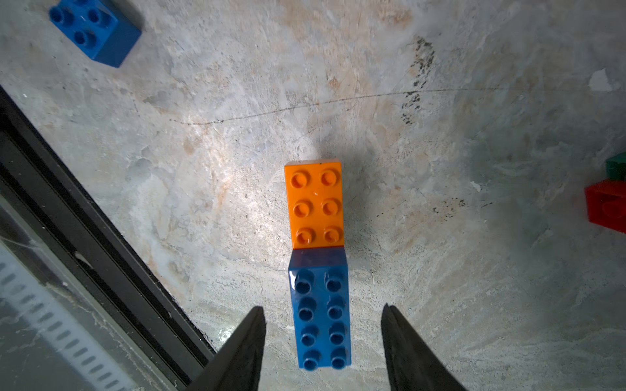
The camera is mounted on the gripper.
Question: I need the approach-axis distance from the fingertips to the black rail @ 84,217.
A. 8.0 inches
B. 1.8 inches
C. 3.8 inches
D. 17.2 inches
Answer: C

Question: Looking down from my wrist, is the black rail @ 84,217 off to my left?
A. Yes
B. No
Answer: A

